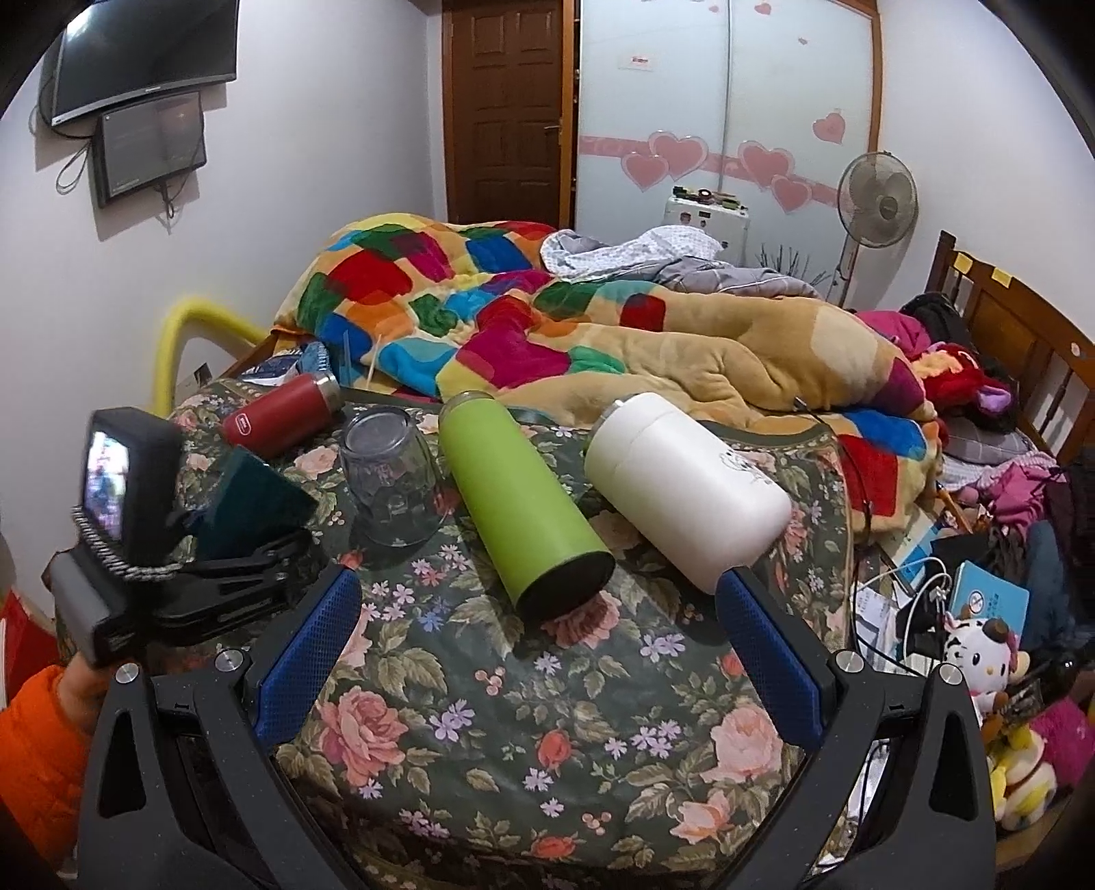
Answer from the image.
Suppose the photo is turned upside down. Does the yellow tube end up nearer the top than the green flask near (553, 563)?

no

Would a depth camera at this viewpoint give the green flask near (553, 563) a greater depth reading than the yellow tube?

no

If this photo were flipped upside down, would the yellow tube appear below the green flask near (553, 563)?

yes

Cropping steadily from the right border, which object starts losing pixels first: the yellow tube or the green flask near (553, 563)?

the green flask

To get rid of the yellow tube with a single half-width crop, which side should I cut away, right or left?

left

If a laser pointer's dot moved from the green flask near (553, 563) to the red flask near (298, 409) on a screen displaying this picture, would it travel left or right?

left

